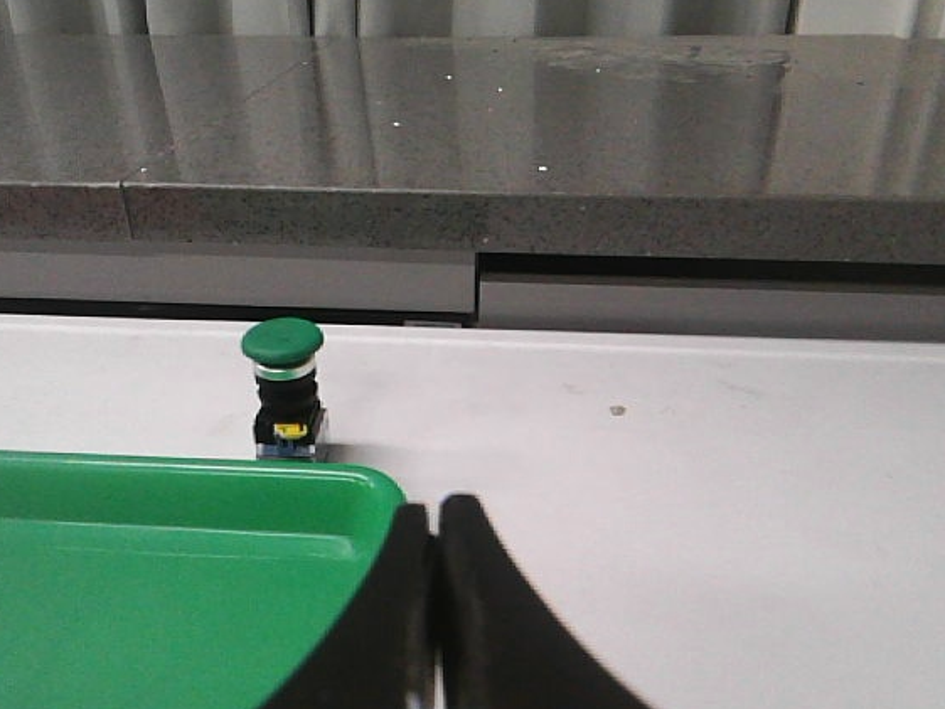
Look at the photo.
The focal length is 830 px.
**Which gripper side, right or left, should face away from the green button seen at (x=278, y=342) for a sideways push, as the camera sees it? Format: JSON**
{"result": "right"}

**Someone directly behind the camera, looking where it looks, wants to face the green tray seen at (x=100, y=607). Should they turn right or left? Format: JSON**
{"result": "left"}

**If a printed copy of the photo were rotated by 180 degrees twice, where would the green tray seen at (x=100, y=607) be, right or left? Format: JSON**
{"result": "left"}

